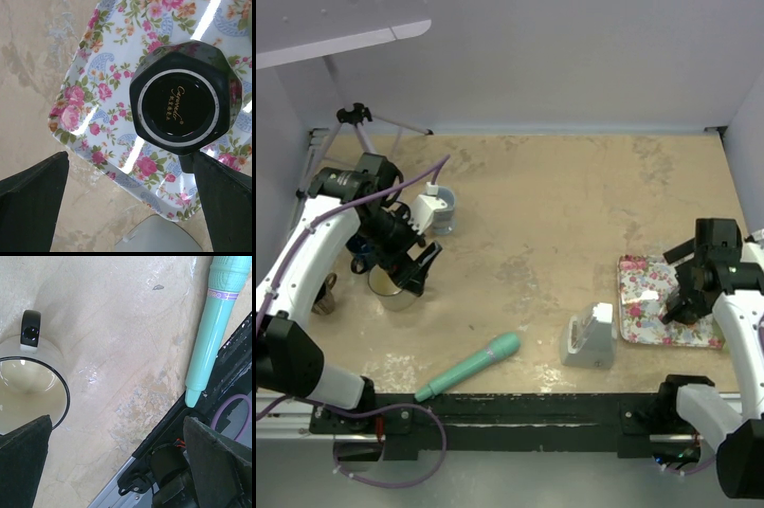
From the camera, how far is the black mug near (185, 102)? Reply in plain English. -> The depth is 12.5cm.
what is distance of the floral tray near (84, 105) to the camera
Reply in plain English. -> Maybe 28.2cm.
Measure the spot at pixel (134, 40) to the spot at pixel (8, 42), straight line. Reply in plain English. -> roughly 16.9cm
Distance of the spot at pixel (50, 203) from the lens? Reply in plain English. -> Maybe 11.4cm.
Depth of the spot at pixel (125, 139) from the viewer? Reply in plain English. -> That's 27.7cm.
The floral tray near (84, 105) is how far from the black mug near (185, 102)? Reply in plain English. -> That's roughly 17.9cm.
